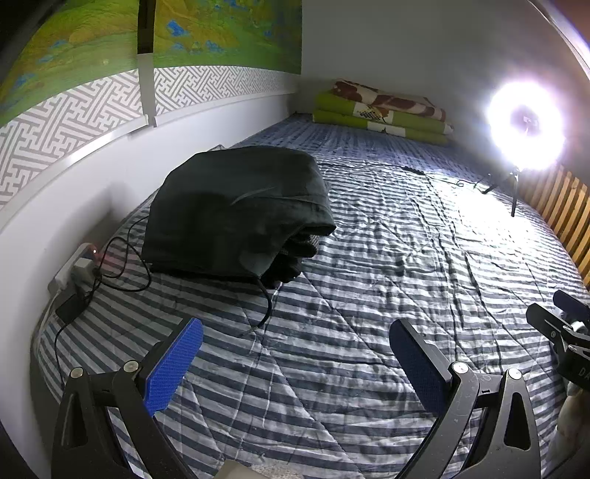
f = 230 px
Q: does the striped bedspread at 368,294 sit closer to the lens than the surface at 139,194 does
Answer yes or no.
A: Yes
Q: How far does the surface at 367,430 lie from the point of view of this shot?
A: Around 183 millimeters
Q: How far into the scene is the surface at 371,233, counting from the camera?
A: Around 434 millimeters
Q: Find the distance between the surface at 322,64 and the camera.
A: Around 1233 millimeters
